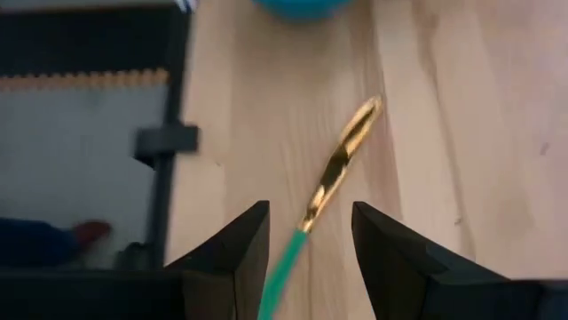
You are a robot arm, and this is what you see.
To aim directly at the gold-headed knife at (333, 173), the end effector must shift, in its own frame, down.
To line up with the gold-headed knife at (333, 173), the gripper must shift right.
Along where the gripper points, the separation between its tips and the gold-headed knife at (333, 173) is 0.118 m.
